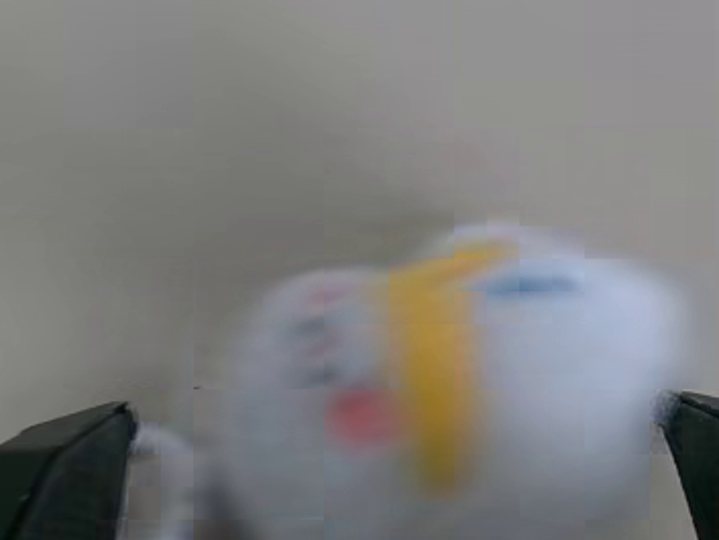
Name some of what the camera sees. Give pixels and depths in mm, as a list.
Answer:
- charm (436, 410): 108 mm

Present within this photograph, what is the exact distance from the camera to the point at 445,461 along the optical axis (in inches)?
4.24

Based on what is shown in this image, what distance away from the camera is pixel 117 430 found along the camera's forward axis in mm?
94

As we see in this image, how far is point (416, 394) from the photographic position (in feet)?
0.357

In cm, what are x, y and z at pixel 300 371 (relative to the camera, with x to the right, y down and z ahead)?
(-0.9, 1.5, 11.5)

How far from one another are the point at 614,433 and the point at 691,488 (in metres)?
0.015

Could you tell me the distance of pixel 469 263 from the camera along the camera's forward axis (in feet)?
0.377

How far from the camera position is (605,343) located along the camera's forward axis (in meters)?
0.114

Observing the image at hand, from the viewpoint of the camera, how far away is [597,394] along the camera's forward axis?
11.2 cm

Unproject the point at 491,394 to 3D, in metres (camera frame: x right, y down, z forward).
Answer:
(0.018, 0.017, 0.109)

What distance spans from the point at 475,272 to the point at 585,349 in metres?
0.019

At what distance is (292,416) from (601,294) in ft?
0.155

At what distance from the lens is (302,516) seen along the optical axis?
0.373ft

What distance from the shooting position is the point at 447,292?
4.53 inches
